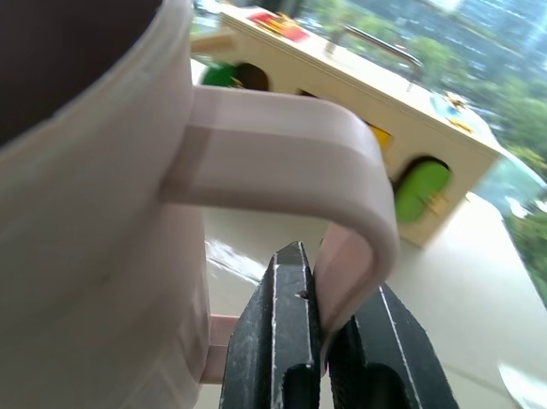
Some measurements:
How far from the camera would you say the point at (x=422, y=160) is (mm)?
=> About 389 mm.
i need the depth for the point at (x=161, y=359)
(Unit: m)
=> Roughly 0.083 m from the viewpoint.
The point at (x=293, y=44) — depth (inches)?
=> Roughly 14.9 in.
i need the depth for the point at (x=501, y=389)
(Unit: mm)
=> Around 301 mm.
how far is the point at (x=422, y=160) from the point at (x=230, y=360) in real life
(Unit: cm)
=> Straight line: 37.4 cm.
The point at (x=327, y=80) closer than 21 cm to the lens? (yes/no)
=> No
